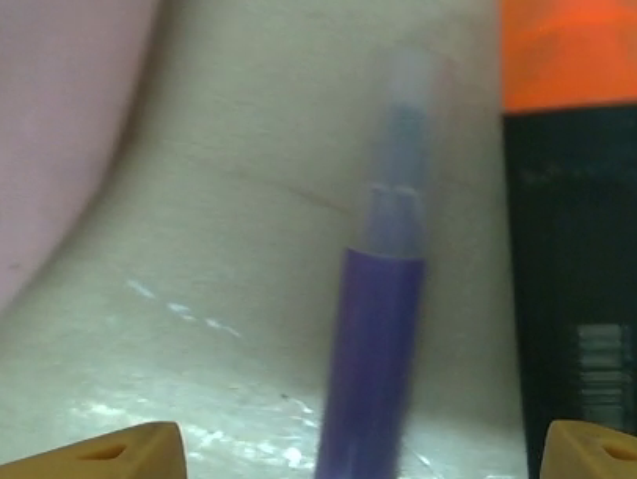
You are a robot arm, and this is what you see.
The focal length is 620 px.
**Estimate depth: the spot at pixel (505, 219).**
Its depth is about 111 mm.

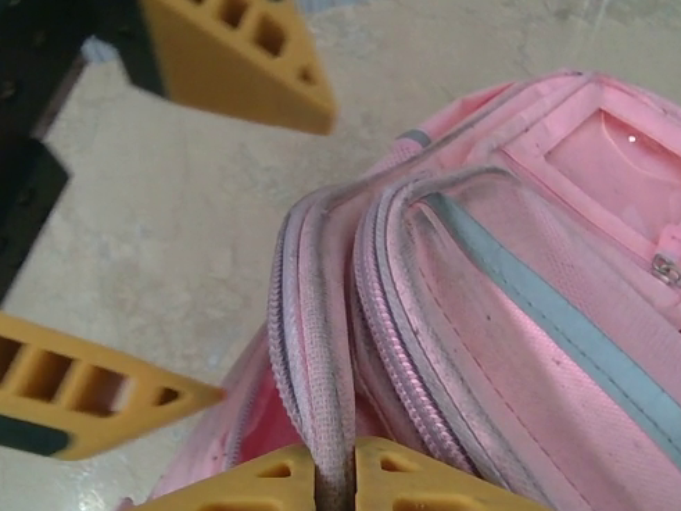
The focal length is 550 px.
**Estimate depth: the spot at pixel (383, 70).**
Its depth is about 481 mm.

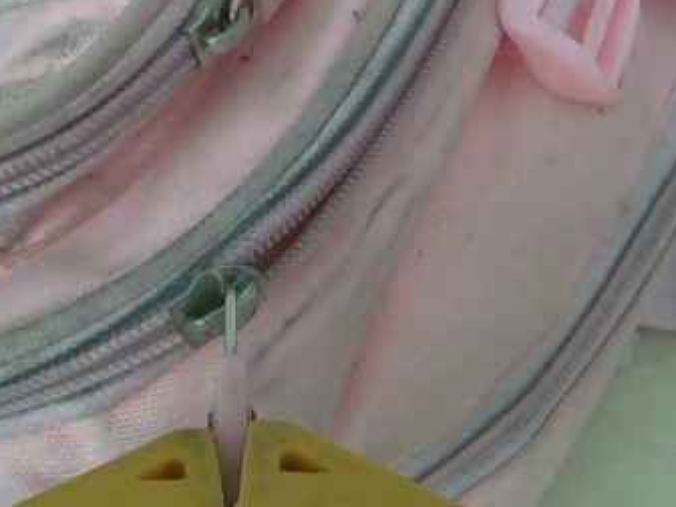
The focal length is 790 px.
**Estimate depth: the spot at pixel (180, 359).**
Its depth is about 127 mm.

